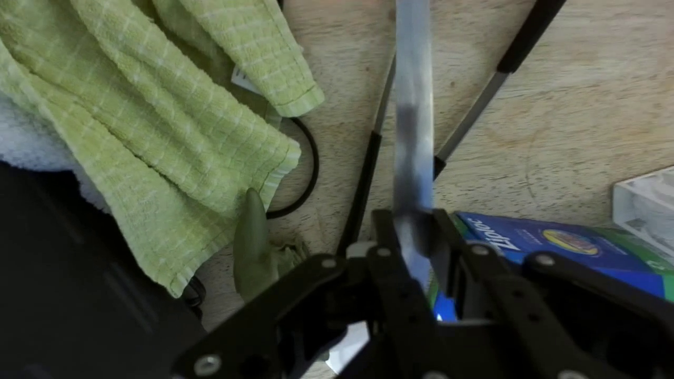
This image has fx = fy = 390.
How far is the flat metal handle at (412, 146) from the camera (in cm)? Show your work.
True size: about 1.6 cm
Edge pixels: (395, 146), (433, 147)
Size in pixels = sqrt((433 - 395)^2 + (147 - 146)^2) = 38 px
Depth = focal length * true size / size in pixels = 390 * 1.6 / 38 = 16.4 cm
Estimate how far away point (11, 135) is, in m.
0.184
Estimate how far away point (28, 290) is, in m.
0.182
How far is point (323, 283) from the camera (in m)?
0.110
